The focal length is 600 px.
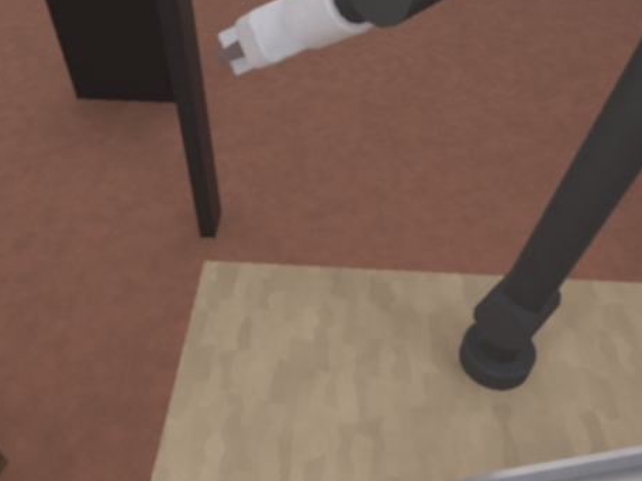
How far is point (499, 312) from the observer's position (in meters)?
0.621

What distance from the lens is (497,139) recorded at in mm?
2407

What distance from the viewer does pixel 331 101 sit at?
8.444 ft

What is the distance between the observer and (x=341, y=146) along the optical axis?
2356 millimetres

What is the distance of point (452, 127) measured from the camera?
8.076 ft

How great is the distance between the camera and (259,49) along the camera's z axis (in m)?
0.586

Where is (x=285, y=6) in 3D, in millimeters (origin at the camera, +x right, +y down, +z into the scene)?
(-35, -227, 585)

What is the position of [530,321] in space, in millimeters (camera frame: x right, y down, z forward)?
(212, 82, 609)

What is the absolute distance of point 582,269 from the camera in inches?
76.11

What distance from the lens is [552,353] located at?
2.416ft

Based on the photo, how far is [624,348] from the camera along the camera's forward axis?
0.745 metres
